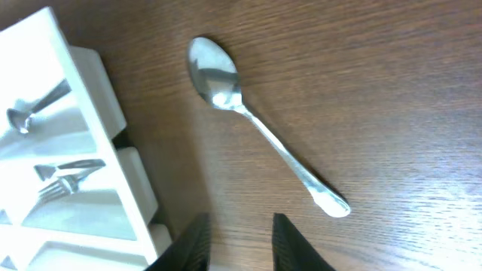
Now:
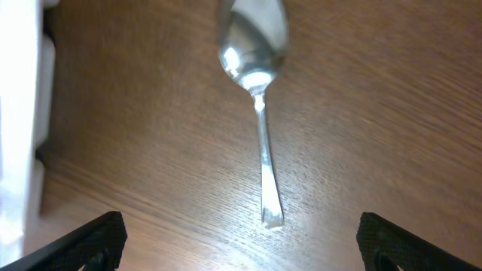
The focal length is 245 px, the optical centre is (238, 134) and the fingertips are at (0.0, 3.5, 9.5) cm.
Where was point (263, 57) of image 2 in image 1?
[232, 84]
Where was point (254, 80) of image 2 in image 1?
[234, 101]
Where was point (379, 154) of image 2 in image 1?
[384, 91]
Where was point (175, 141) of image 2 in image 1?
[222, 172]
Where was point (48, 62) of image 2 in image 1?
[136, 160]
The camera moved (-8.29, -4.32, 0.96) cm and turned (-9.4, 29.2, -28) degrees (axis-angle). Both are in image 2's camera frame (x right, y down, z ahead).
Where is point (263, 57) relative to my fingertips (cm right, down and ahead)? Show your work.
Match in image 1: (232, 84)
Lens distortion: small
Corrected for the turn = (232, 84) rotated by (9.4, -29.2, 28) degrees = (137, 1)
Disparity in x = 137 - 263 = -126 px
Pixels from centre = 137 - 238 = -101 px
Depth = (focal length * move right - pixels from centre * move ahead) / disparity = (245 * (-8.29) - (-101) * 0.96) / (-126) = (-2031.05 - (-96.96)) / (-126) = -1934.09 / (-126) = 15.3 cm
Right of the camera = (x - centre x) * depth / focal length = (263 - 238) * 15.3 / 245 = 1.6 cm
Down from the camera = (y - centre y) * depth / focal length = (57 - 134) * 15.3 / 245 = -4.8 cm
Offset = (right, down, depth) - fingertips = (1.6, -4.8, 15.3) - (0.0, 3.5, 9.5) = (1.6, -8.3, 5.8) cm
Is that point where the fingertips would close? no
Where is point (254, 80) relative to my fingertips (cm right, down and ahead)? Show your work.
Match in image 1: (234, 101)
Lens distortion: small
Corrected for the turn = (234, 101) rotated by (9.4, -29.2, 28) degrees = (130, 21)
Disparity in x = 130 - 254 = -124 px
Pixels from centre = 130 - 238 = -108 px
Depth = (focal length * move right - pixels from centre * move ahead) / disparity = (245 * (-8.29) - (-108) * 0.96) / (-124) = (-2031.05 - (-103.68)) / (-124) = -1927.37 / (-124) = 15.5 cm
Right of the camera = (x - centre x) * depth / focal length = (254 - 238) * 15.5 / 245 = 1.0 cm
Down from the camera = (y - centre y) * depth / focal length = (80 - 134) * 15.5 / 245 = -3.4 cm
Offset = (right, down, depth) - fingertips = (1.0, -3.4, 15.5) - (0.0, 3.5, 9.5) = (1.0, -6.9, 6.0) cm
Is that point where the fingertips would close? no
